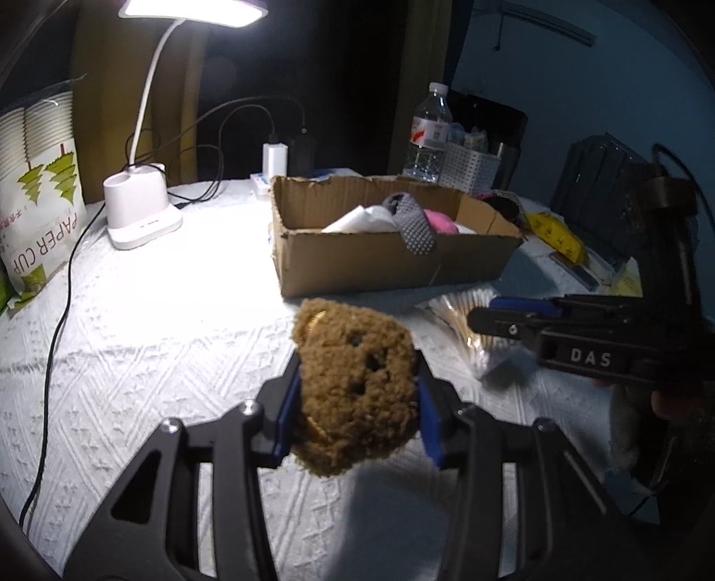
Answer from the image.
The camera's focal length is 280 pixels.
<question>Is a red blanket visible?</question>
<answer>No.</answer>
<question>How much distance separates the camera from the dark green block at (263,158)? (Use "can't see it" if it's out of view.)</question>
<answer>can't see it</answer>
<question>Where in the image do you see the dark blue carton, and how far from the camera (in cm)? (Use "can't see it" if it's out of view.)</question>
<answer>can't see it</answer>
